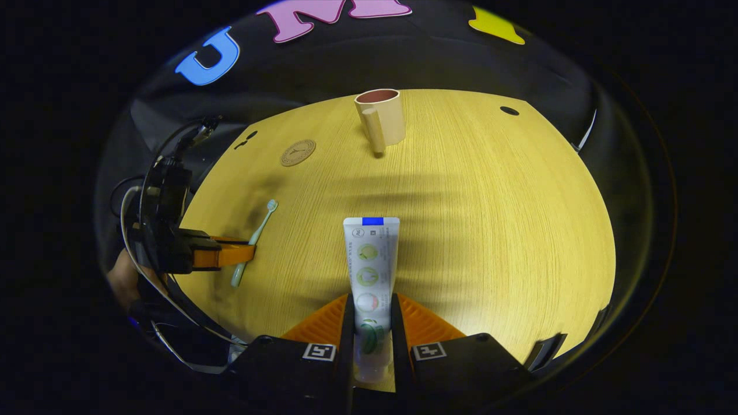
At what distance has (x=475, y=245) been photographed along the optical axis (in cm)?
19.6

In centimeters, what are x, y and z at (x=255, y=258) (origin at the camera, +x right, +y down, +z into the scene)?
(-18.9, 9.4, 25.9)

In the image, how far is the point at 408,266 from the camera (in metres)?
0.204

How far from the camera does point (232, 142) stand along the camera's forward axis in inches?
25.97

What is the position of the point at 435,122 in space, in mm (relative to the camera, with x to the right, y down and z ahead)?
(141, -209, 346)

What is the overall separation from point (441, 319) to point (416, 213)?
16.5cm

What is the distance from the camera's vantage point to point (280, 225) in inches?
11.20

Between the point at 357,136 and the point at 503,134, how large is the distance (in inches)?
12.28

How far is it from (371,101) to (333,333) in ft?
1.245

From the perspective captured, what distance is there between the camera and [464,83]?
15.74 inches

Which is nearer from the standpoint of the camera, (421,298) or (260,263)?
(421,298)

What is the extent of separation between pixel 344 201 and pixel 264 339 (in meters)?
0.236

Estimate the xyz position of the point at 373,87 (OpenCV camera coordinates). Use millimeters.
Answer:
(13, -444, 491)

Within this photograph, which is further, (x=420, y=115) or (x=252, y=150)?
(x=252, y=150)

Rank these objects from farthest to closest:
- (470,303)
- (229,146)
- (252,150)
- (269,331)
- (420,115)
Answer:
(229,146) > (252,150) > (420,115) > (269,331) > (470,303)

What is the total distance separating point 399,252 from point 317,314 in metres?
0.135

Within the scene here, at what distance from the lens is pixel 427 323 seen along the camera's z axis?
3.52 inches

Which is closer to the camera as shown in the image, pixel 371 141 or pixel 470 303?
pixel 470 303

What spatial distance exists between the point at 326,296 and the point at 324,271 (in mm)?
37

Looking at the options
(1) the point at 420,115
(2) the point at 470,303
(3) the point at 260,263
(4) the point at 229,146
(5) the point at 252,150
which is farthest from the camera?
(4) the point at 229,146

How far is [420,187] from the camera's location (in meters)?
0.260

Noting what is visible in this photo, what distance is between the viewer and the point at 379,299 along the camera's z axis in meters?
0.113

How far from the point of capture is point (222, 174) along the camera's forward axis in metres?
0.467
